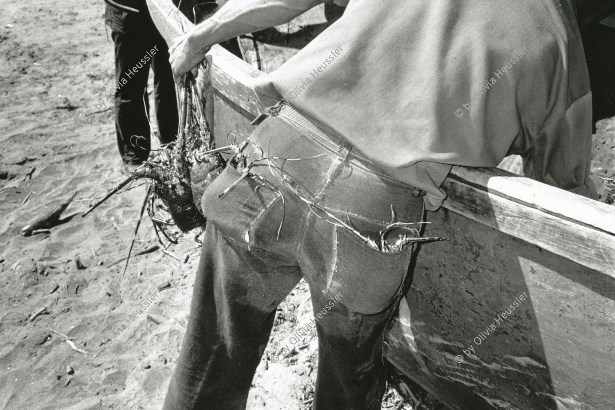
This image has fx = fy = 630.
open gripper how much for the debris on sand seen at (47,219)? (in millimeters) 64 millimeters.
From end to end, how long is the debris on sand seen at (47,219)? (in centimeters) 28.8 centimeters.
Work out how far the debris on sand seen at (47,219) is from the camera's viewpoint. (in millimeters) 2677 millimeters.
